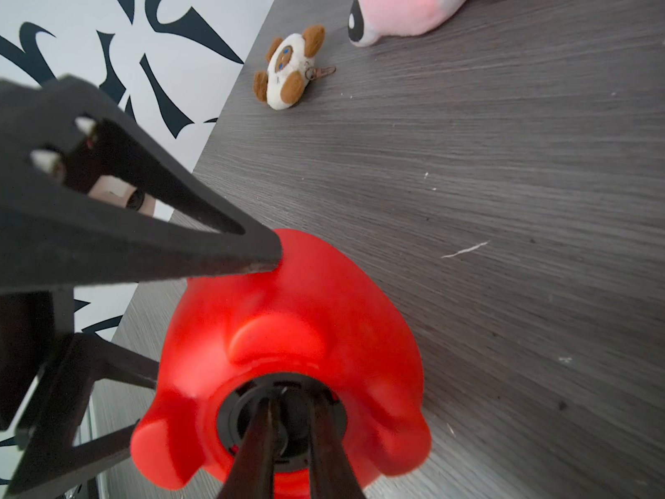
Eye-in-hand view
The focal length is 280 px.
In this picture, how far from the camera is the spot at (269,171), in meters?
~0.312 m
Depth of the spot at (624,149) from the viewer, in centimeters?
~14.3 cm
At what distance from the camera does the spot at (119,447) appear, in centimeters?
~11.4 cm
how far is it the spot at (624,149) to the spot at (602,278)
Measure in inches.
~2.3 in
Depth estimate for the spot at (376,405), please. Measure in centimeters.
~8.7 cm
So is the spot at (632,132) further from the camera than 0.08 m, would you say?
Yes
